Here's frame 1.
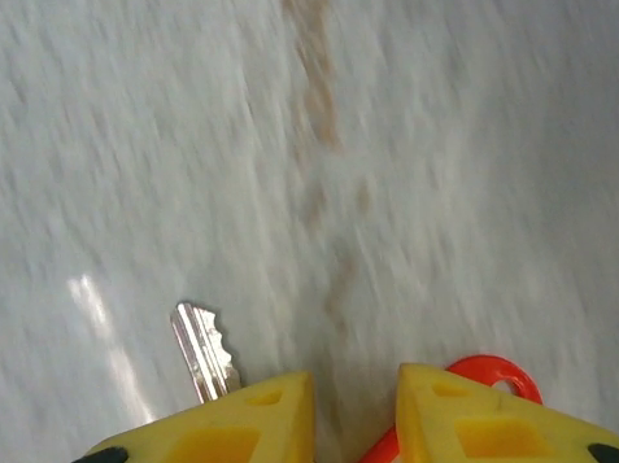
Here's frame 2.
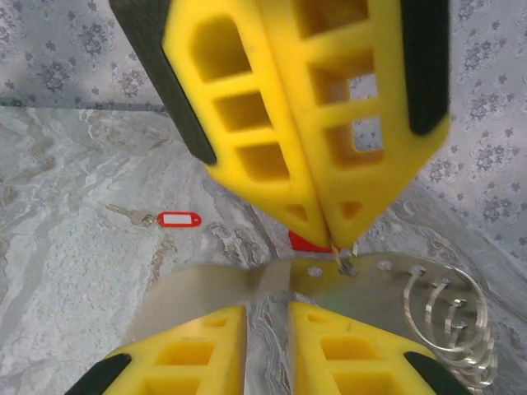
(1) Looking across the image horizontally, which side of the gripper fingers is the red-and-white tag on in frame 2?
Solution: Left.
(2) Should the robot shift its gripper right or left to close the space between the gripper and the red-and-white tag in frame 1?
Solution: Right.
